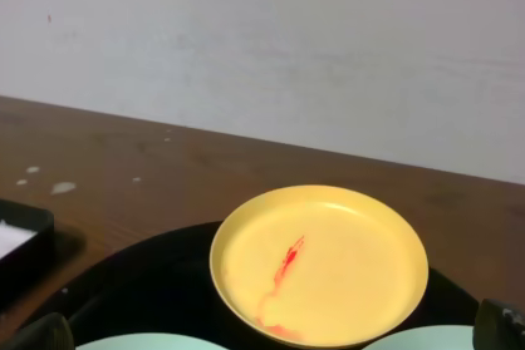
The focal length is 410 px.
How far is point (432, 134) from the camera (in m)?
0.568
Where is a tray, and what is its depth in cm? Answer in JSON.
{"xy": [146, 292], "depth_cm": 34.3}
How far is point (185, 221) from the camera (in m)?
0.447
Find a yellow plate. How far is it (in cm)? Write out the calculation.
Location: (319, 257)
Opposite edges: (211, 266), (427, 266)
Size in the image = 427 - 211 = 216 px
Real size ≈ 17.6 cm
Distance = focal length × real size / size in the image = 410 × 17.6 / 216 = 33.4 cm
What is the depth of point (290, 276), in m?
0.345
